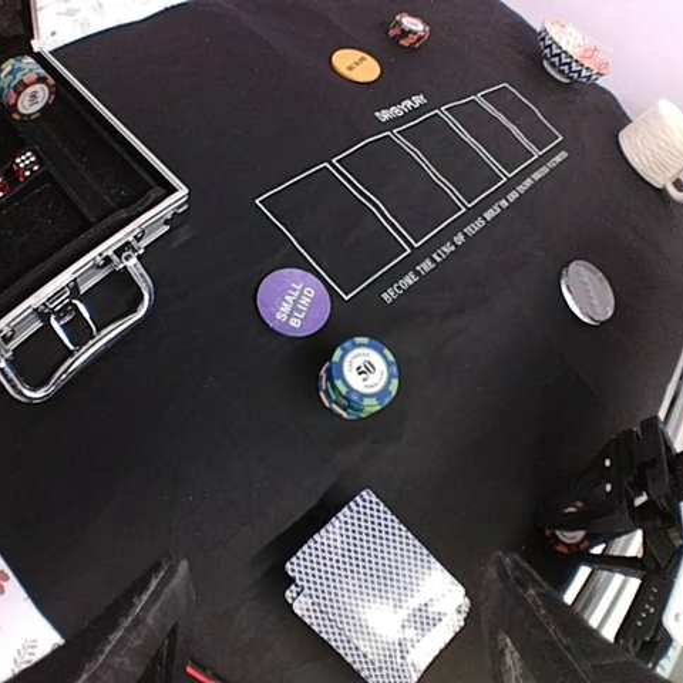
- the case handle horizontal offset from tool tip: Left by 13.2 cm.
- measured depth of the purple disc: 30.3 cm.
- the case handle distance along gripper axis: 16.2 cm.
